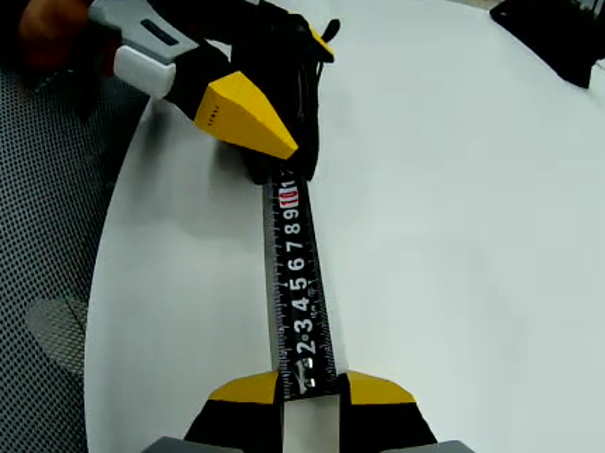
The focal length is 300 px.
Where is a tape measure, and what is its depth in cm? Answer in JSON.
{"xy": [304, 353], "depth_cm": 11.1}
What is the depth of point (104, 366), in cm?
12.4
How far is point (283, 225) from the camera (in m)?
0.14
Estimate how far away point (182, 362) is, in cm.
12.8
